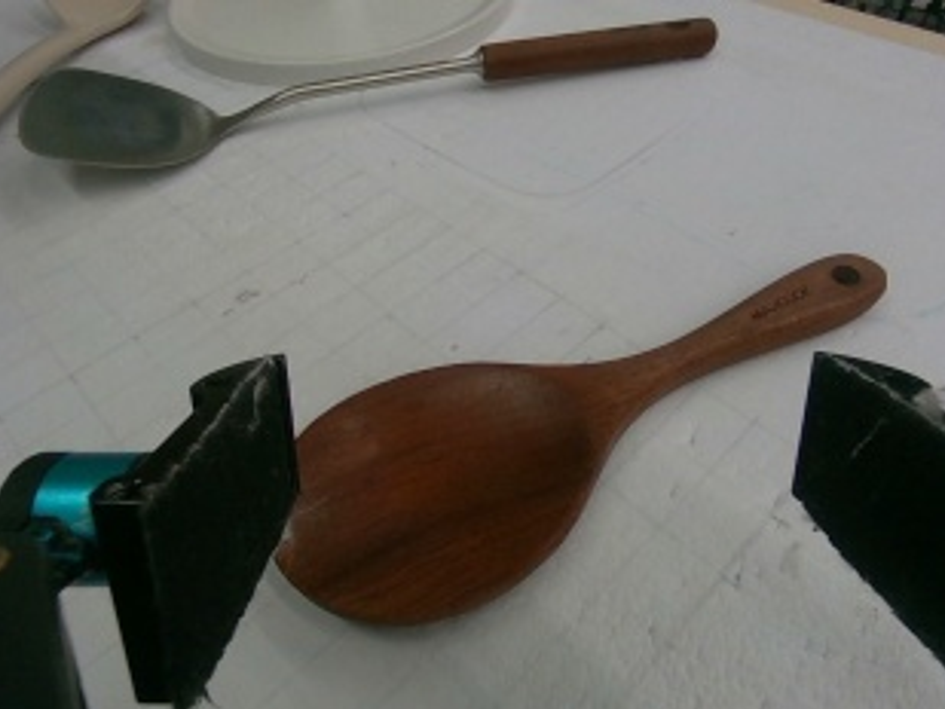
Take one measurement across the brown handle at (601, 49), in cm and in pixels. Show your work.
Actual span ≈ 11.9 cm
Edge pixels: (485, 64), (715, 35)
Span in pixels = sqrt((715 - 485)^2 + (64 - 35)^2) = 232 px
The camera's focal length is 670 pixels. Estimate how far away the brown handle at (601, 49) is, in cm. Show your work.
Depth = focal length * actual span / span in pixels = 670 * 11.9 / 232 = 34.4 cm
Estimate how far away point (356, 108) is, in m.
0.331
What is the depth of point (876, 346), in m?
0.218
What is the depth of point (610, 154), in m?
0.295
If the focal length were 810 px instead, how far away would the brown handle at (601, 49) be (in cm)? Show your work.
Depth = focal length * actual span / span in pixels = 810 * 11.9 / 232 = 41.5 cm
